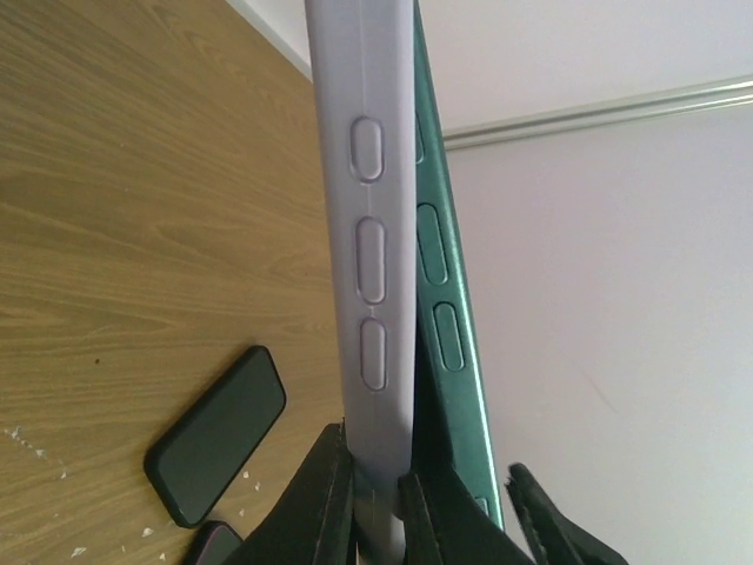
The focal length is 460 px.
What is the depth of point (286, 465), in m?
0.473
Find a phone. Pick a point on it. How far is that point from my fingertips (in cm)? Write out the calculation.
Where the fingertips would meet: at (378, 452), depth ≈ 9.5 cm
Phone: at (192, 464), depth ≈ 34.3 cm
Forward = object depth − fingertip depth = 34.3 − 9.5 = 24.8 cm
Right of the fingertips ≈ -13.7 cm
Down from the fingertips ≈ 9.8 cm
Total distance = √(forward² + right² + down²) = √(24.8² + (-13.7)² + 9.8²) = 30.0 cm
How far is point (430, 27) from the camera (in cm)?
51.4
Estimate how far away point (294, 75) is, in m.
0.524
